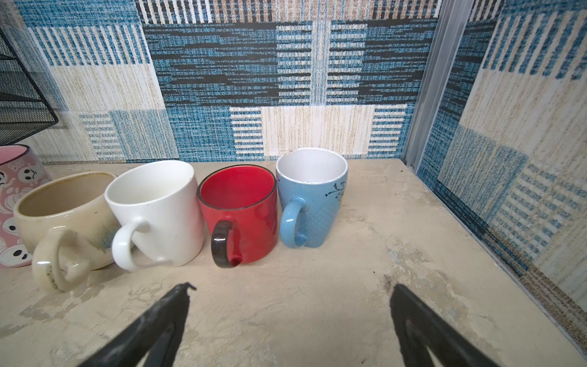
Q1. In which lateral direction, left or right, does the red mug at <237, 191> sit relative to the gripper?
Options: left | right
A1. left

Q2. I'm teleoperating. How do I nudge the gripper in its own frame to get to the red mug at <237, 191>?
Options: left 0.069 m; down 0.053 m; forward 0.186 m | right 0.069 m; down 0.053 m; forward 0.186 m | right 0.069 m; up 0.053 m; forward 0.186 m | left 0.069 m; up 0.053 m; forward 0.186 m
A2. left 0.069 m; down 0.053 m; forward 0.186 m

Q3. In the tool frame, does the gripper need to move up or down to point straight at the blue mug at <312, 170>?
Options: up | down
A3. down

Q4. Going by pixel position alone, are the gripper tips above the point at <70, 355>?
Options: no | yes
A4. yes

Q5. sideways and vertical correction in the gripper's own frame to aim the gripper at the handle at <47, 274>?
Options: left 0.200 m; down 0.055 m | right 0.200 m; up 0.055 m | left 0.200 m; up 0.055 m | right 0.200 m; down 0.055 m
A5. left 0.200 m; down 0.055 m

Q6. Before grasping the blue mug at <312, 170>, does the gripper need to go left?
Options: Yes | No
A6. No

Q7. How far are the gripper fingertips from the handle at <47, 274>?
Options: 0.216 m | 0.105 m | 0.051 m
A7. 0.216 m

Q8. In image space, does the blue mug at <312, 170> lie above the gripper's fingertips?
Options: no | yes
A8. yes

